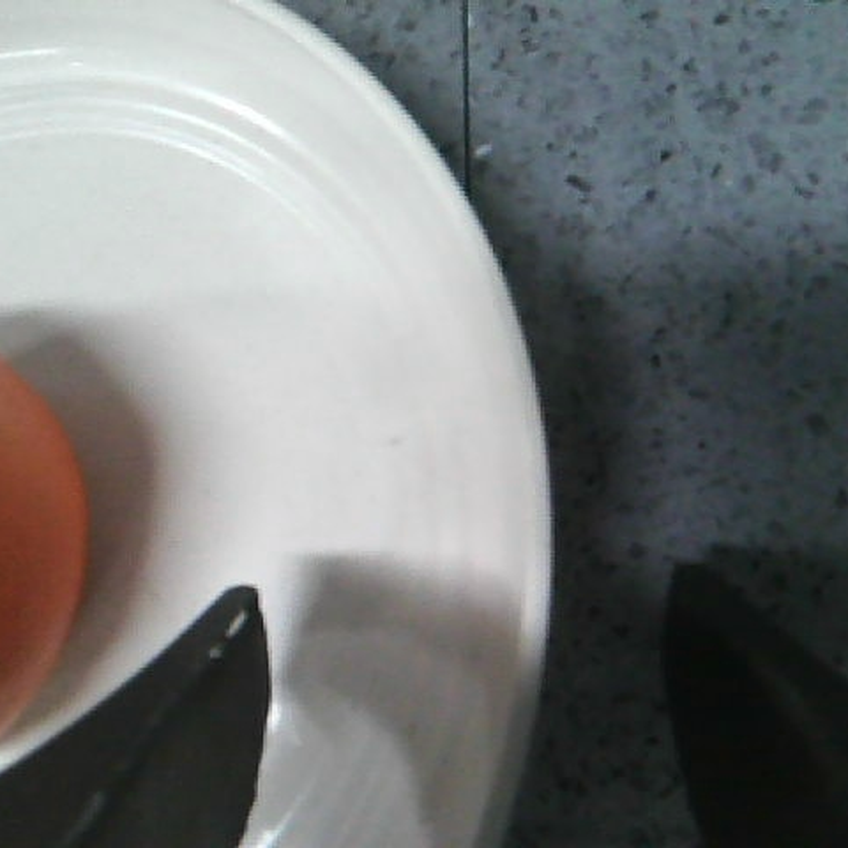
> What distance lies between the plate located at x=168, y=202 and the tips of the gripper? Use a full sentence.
The Euclidean distance from the gripper fingertips to the plate is 0.095 metres.
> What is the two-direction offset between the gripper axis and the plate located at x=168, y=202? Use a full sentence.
In the gripper's own frame, pointing the fingers straight at the plate located at x=168, y=202 calls for a shift of 0.055 metres to the left and 0.050 metres up.
